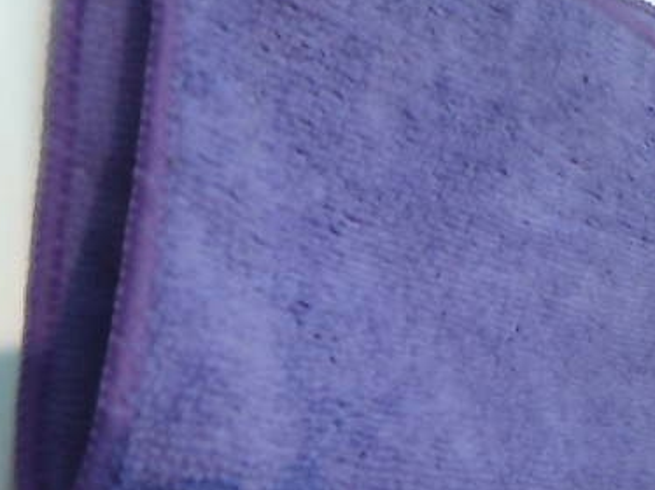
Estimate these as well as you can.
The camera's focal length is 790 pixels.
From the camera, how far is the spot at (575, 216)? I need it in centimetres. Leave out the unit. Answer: 20
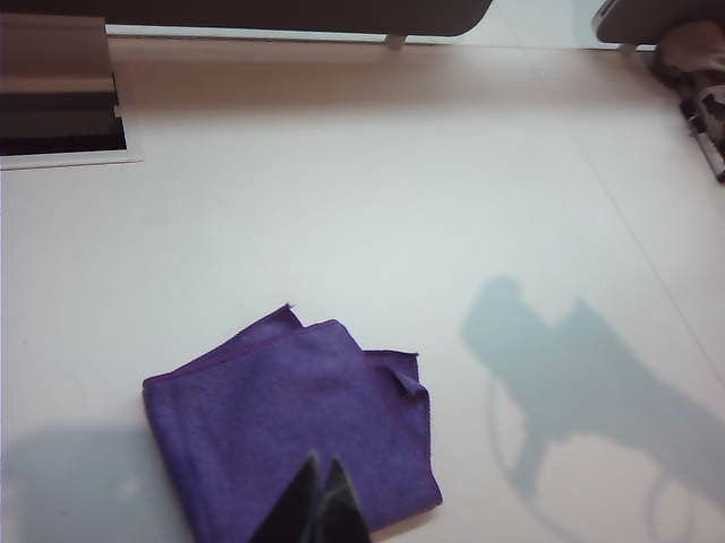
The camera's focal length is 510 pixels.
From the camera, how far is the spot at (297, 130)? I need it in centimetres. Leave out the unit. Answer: 52
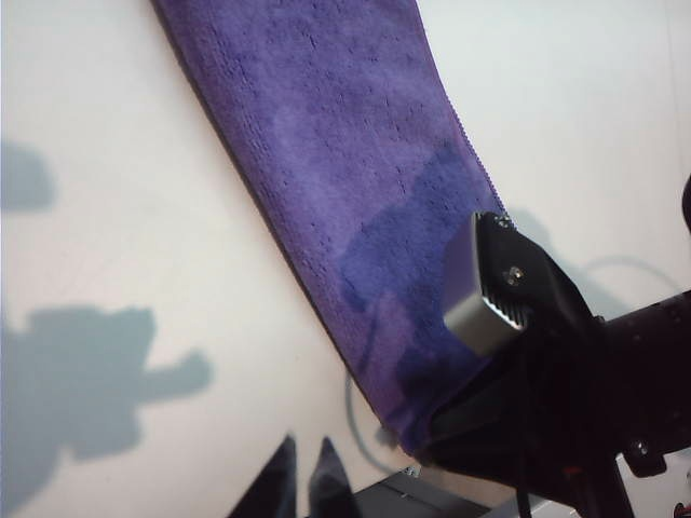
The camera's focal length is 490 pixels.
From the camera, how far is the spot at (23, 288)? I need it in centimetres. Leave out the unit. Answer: 20
